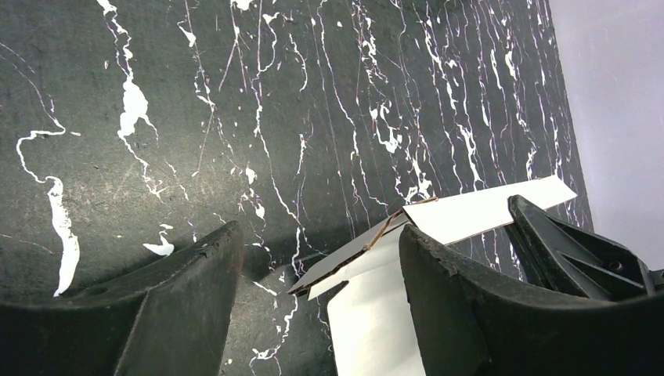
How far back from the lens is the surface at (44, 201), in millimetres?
138 mm
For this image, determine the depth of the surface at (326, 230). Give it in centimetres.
22.9 cm
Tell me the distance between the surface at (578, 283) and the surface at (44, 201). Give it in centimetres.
25.4 cm
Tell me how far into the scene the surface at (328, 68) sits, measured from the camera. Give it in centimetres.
24.9 cm
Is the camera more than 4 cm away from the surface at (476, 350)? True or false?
true
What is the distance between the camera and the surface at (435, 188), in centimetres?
31.5 cm
